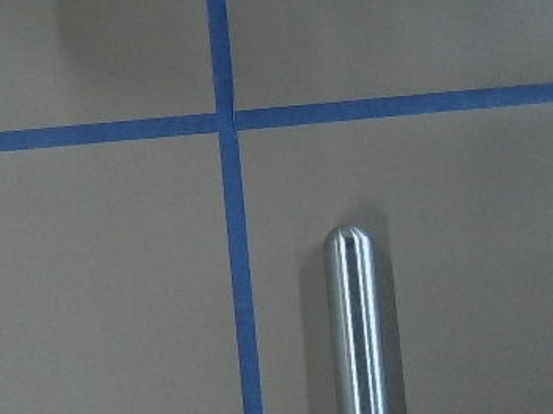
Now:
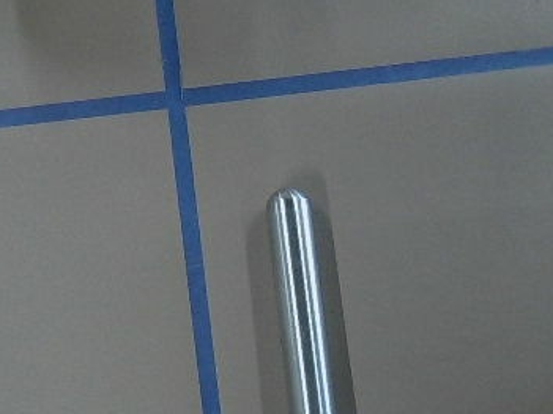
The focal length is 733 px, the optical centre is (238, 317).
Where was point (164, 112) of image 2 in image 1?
[215, 136]
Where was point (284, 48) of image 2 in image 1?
[346, 69]
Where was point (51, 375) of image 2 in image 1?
out of view
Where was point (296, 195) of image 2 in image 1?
[358, 234]
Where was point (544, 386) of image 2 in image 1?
out of view
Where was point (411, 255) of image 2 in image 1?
[477, 299]
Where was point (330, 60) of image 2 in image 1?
[396, 84]
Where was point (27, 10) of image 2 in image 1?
[67, 19]
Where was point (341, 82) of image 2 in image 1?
[407, 108]
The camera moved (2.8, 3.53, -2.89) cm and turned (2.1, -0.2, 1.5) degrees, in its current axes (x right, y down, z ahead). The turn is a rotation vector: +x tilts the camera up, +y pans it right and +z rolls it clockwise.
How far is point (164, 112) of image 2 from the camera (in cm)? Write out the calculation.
Same point in image 1: (215, 136)
Lens distortion: small
Without the rotation = (215, 136) rotated by (-2.1, 0.2, -1.5) degrees = (213, 165)
Disparity in y = 165 − 112 = 53 px
Pixels from centre = 165 − 317 = -152 px
Depth = (focal length × move down − pixels from centre × move ahead) ÷ disparity = (733 × 3.53 − (-152) × (-2.89)) ÷ 53 = (2587.49 − 439.28) ÷ 53 = 2148.21 ÷ 53 = 40.5 cm
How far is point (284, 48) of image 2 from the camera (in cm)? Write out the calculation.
Same point in image 1: (346, 69)
Lens distortion: small
Without the rotation = (346, 69) rotated by (-2.1, 0.2, -1.5) degrees = (341, 96)
Disparity in x = 341 − 284 = 57 px
Pixels from centre = 341 − 238 = 103 px
Depth = (focal length × move right − pixels from centre × move ahead) ÷ disparity = (733 × 2.8 − 103 × (-2.89)) ÷ 57 = (2052.4 − (-297.67)) ÷ 57 = 2350.07 ÷ 57 = 41.2 cm
